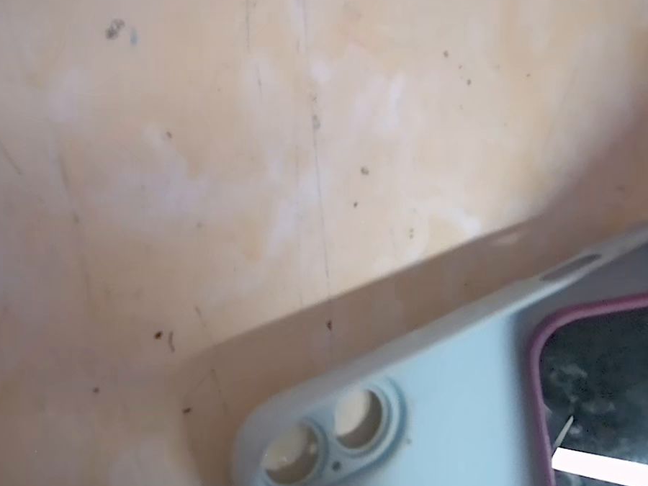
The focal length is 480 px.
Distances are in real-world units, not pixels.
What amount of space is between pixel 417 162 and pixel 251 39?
4.7 centimetres

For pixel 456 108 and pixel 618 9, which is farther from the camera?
pixel 618 9

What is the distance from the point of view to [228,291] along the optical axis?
0.101m

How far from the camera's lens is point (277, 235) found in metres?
0.107

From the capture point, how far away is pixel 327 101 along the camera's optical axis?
11.5 cm

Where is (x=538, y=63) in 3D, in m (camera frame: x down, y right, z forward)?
(-0.045, 0.058, 0.146)

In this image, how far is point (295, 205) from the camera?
0.360ft

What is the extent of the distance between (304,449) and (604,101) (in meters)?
0.130

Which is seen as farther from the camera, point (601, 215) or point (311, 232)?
point (601, 215)

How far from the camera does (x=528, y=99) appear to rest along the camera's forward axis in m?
0.144

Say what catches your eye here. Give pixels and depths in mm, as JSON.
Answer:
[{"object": "case", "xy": [397, 484], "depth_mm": 114}]

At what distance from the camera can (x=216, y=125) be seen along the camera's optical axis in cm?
10.2

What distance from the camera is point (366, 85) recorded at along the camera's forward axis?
4.71 inches

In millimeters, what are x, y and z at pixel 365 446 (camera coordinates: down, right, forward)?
(46, 10, 112)

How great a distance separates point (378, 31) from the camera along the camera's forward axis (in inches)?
4.80

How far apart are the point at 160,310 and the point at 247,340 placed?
19 millimetres

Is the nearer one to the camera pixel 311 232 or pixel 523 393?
pixel 311 232

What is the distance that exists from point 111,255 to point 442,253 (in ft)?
0.261
